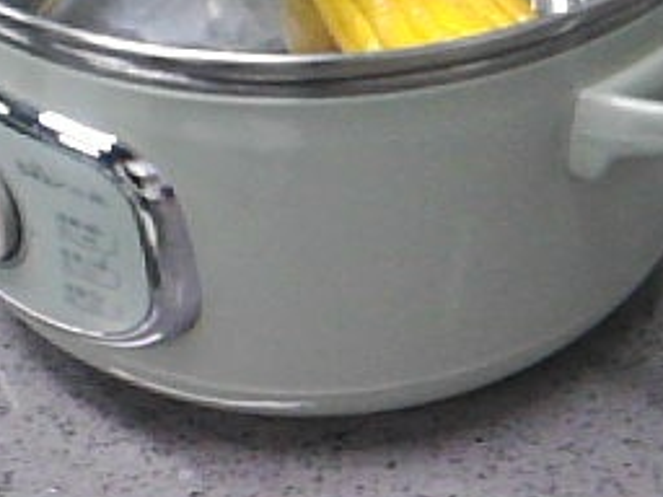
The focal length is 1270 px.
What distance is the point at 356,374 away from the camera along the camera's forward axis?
1.099 feet

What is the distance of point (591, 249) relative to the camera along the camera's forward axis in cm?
33.5

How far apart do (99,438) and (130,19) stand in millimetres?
151

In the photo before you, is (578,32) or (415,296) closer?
(578,32)

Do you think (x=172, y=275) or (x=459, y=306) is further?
(x=459, y=306)

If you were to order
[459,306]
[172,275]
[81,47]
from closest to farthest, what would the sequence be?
[81,47] → [172,275] → [459,306]

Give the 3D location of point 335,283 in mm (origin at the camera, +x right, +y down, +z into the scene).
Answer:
(1, 8, 309)

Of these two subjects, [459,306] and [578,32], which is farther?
[459,306]

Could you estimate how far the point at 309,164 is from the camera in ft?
0.928

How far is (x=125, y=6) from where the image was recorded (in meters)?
0.442

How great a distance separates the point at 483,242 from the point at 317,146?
0.178ft

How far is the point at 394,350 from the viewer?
330 millimetres

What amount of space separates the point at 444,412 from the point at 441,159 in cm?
11.5

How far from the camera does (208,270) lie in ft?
1.005

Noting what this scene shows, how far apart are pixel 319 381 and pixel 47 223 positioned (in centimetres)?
8.3

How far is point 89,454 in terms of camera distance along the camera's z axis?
0.368 m

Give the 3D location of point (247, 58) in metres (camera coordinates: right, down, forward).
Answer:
(-0.018, -0.039, 0.268)

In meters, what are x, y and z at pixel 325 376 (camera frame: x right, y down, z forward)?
(-0.002, 0.034, 0.335)

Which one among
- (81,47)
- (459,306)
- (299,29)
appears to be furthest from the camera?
(299,29)

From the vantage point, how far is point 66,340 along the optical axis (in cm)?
35.2

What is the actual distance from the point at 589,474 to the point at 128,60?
7.09 inches

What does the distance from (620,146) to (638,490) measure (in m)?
0.114

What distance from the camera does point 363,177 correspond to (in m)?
0.287
